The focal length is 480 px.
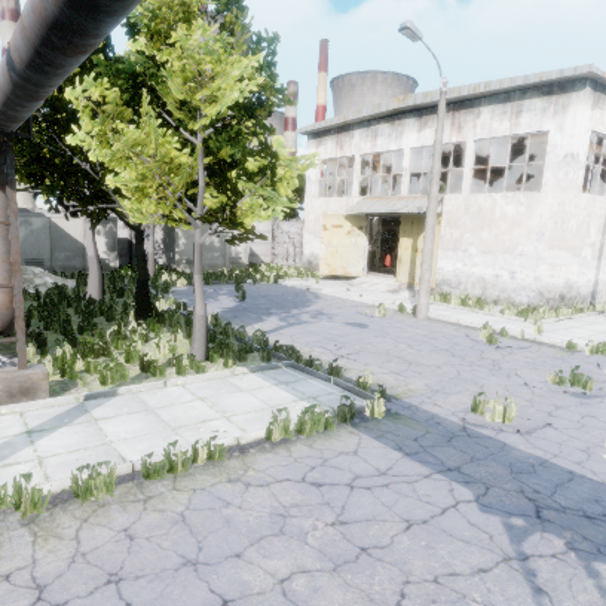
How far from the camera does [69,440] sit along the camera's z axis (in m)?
7.35

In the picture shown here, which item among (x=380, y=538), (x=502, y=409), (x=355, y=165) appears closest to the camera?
(x=380, y=538)

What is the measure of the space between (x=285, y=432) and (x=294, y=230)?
110 feet

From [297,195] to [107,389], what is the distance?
3572 cm

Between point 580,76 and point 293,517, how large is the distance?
2157cm

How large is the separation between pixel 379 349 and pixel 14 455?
964 cm

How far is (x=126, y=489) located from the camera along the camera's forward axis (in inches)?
240

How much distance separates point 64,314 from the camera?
1505 cm

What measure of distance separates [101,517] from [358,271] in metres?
26.2

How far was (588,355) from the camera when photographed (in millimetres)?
14448

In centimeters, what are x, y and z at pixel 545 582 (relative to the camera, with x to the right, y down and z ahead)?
(248, 287, 483)

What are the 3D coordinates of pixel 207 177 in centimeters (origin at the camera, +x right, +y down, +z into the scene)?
(-259, -335, 1284)

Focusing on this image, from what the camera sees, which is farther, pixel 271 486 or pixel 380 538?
pixel 271 486

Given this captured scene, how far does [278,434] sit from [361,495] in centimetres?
190

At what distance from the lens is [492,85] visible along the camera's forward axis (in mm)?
22344

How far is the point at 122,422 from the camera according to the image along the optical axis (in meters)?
8.09

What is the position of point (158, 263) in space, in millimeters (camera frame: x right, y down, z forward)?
(-10296, -2730, 33641)

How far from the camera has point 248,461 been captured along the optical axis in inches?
275

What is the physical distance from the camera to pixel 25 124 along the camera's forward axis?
37.4 feet

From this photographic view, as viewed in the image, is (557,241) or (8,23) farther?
(8,23)

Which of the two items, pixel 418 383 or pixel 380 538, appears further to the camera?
pixel 418 383

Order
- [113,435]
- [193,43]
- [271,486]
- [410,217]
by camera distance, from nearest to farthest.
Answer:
[271,486]
[113,435]
[193,43]
[410,217]

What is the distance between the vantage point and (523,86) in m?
21.6
